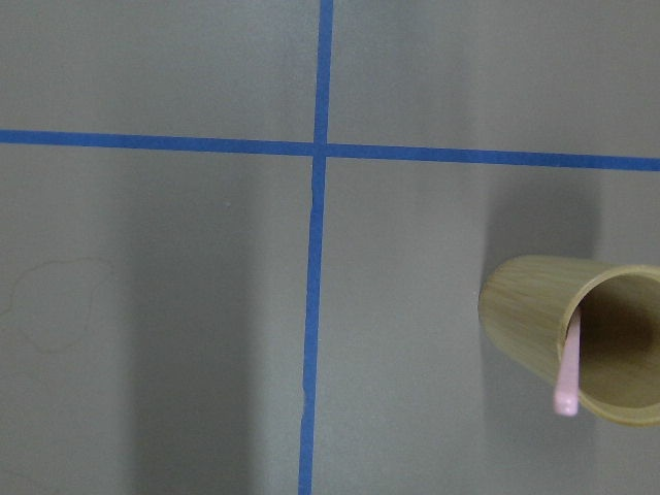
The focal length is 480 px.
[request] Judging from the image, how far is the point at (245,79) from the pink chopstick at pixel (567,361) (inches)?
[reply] ~11.1 in
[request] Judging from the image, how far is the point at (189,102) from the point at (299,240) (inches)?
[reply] ~5.2 in
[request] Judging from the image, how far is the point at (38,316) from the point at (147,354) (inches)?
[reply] ~3.4 in
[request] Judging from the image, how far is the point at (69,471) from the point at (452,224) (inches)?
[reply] ~13.5 in
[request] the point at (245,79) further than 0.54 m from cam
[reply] No
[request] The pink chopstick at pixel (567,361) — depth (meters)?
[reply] I'd estimate 0.199 m.
